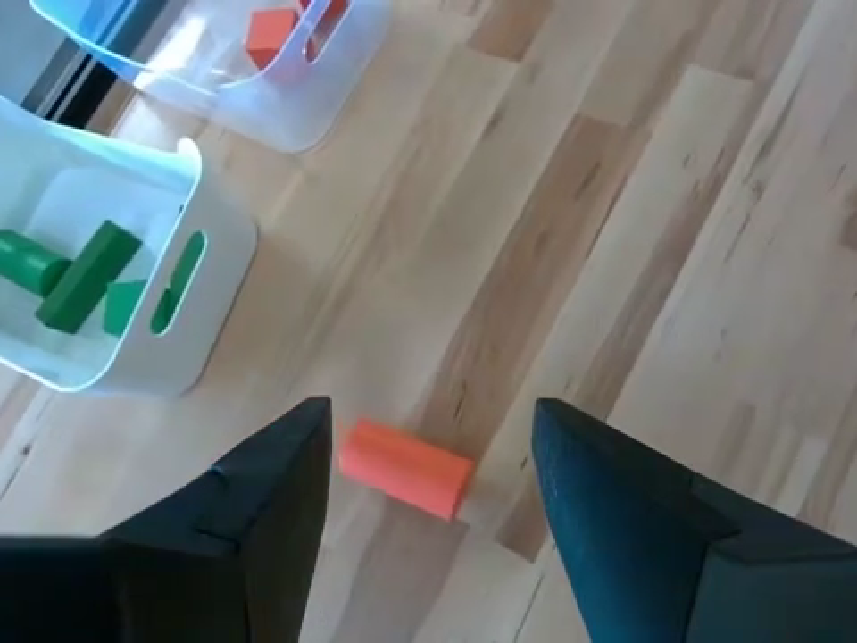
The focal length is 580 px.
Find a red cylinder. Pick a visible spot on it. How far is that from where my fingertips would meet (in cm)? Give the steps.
Where the fingertips would meet: pixel (443, 427), depth ≈ 11.0 cm
Red cylinder: pixel (406, 468), depth ≈ 27.6 cm
Forward = object depth - fingertip depth = 27.6 - 11.0 = 16.6 cm
Right of the fingertips ≈ -0.2 cm
Down from the fingertips ≈ 4.9 cm
Total distance = √(forward² + right² + down²) = √(16.6² + (-0.2)² + 4.9²) = 17.3 cm
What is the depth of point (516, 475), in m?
0.287
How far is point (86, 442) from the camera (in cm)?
35.4
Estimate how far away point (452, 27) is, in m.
0.367
